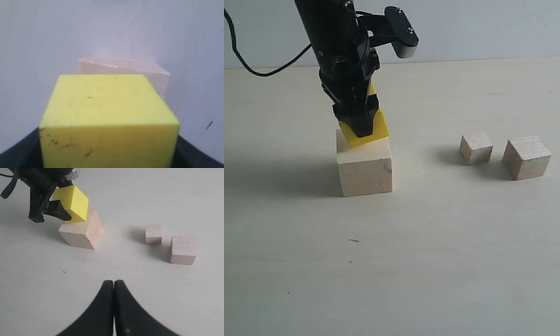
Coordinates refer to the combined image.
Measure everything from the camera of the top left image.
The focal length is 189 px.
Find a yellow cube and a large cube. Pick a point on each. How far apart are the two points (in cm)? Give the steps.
Yellow cube: pixel (109, 127), depth ~ 6.8 cm
Large cube: pixel (109, 115), depth ~ 7.3 cm
Offset in the image plane ~ 0.3 cm
Depth offset = 7.3 - 6.8 = 0.5 cm
Straight-line distance = sqrt(offset in the image plane**2 + depth offset**2) = sqrt(0.3**2 + 0.5**2) = 0.6 cm
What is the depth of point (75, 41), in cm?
23.3
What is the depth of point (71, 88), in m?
0.096
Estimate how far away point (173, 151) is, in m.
0.074
